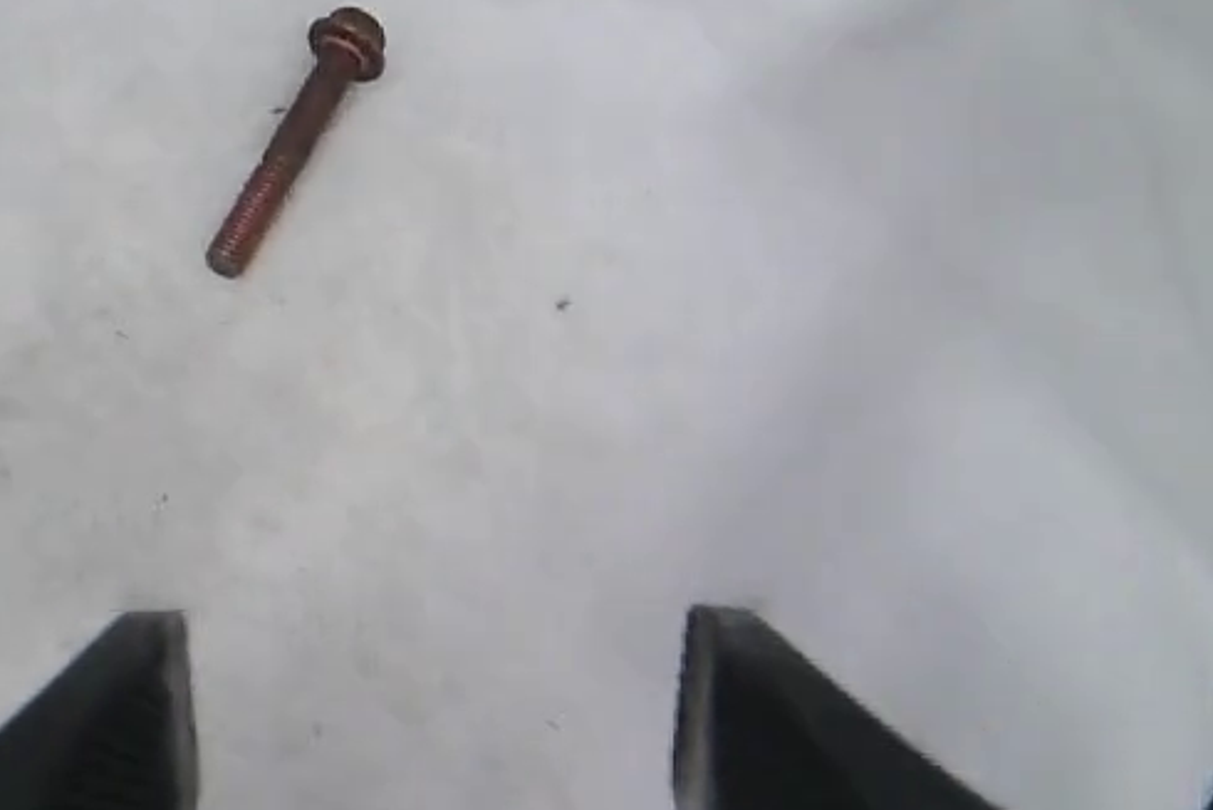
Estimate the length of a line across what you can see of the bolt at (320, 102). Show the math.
Real size: about 8.0 cm
Edge pixels: (243, 271), (363, 10)
Size in pixels = sqrt((363 - 243)^2 + (271 - 10)^2) = 287 px
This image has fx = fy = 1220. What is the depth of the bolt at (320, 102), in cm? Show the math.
Distance from the camera = focal length * real size / size in pixels = 1220 * 8.0 / 287 = 34.0 cm
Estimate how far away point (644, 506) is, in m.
0.339
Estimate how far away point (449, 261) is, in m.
0.344
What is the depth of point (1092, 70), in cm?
49.8
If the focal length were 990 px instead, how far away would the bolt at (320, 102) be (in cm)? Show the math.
Distance from the camera = focal length * real size / size in pixels = 990 * 8.0 / 287 = 27.6 cm
